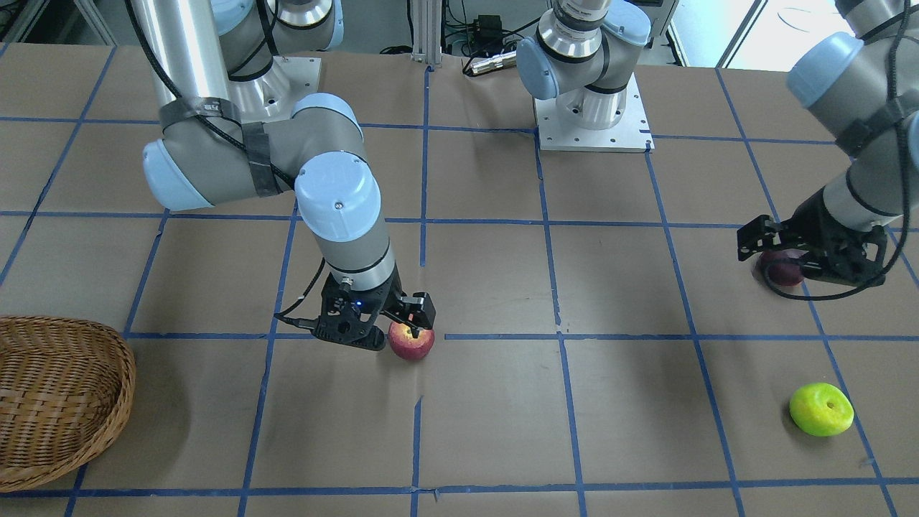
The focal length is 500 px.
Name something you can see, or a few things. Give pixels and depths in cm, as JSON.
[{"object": "aluminium frame post", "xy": [426, 14], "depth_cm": 108.6}, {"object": "woven wicker basket", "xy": [67, 384], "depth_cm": 76.8}, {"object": "black power adapter", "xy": [489, 31], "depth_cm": 222.9}]
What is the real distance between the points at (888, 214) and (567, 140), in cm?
62.9
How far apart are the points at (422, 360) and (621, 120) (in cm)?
69.0
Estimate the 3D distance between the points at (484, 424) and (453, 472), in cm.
8.5
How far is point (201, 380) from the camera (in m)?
0.80
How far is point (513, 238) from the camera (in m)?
0.96
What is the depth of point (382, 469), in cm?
74.3
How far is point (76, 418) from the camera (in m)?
0.74
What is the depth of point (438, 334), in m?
0.86
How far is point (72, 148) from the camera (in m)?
1.02
